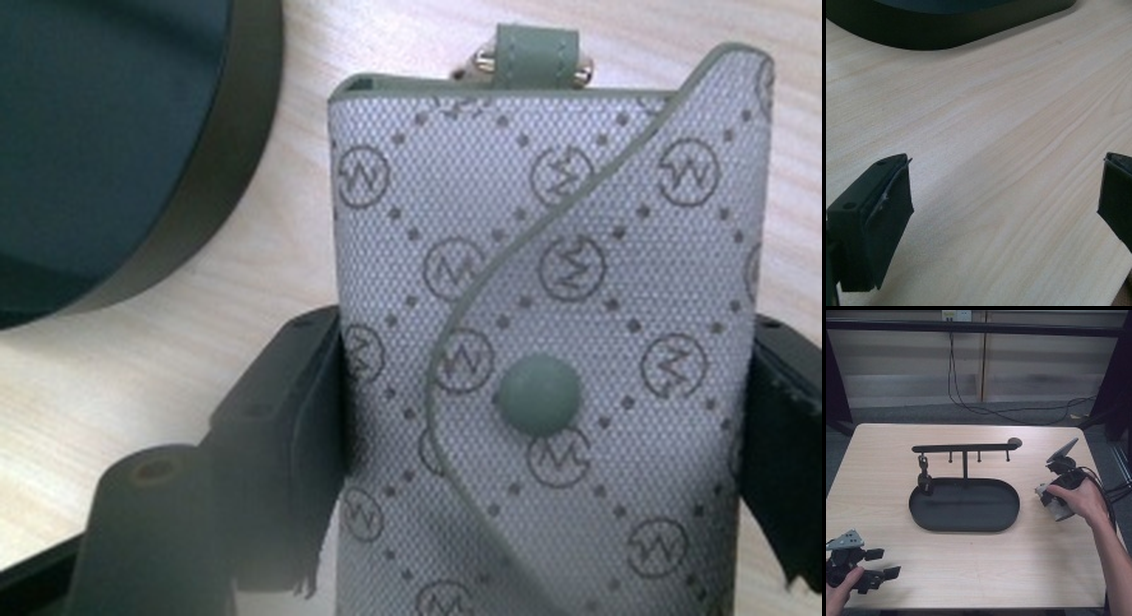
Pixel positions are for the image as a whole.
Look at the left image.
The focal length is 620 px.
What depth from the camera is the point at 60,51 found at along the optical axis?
6.66 inches

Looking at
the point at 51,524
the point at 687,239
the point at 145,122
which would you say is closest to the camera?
the point at 687,239

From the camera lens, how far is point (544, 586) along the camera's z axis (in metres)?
0.081

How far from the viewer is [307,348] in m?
0.084

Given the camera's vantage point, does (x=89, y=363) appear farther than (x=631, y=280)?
Yes

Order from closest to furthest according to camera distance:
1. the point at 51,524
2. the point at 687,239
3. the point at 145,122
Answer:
the point at 687,239 < the point at 145,122 < the point at 51,524

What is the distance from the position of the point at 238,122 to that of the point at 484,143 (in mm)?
92

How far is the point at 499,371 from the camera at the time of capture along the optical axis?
0.255 ft

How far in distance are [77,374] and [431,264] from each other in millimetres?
145

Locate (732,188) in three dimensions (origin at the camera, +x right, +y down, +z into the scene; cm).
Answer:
(3.9, -1.4, 7.0)

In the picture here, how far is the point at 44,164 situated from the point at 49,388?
62 mm

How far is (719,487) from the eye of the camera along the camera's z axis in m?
0.077

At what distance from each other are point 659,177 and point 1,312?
0.576 feet

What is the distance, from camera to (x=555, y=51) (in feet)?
0.261

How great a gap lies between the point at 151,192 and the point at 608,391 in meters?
0.139

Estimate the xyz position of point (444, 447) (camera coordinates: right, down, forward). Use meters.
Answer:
(0.005, 0.018, 0.080)

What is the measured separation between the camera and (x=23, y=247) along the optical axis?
0.588 ft

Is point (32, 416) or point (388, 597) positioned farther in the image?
point (32, 416)

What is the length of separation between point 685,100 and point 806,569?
0.057m

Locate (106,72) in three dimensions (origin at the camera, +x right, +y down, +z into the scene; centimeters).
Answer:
(-7.9, -6.1, 16.8)

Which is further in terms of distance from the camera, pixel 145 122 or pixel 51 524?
pixel 51 524

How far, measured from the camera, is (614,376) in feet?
0.247

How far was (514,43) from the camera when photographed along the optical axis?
0.263ft
